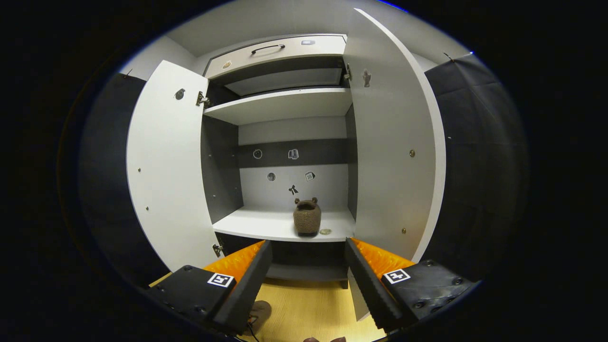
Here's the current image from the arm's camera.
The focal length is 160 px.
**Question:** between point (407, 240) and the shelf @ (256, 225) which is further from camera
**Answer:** The shelf @ (256, 225)

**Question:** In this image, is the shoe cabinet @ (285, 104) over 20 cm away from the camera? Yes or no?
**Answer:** Yes

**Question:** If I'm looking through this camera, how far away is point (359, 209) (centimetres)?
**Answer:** About 35.1 cm

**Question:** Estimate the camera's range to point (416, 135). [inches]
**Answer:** About 4.7 in

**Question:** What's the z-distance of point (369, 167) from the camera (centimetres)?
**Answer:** About 27.9 cm

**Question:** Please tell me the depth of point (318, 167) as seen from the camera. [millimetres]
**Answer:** About 651 mm

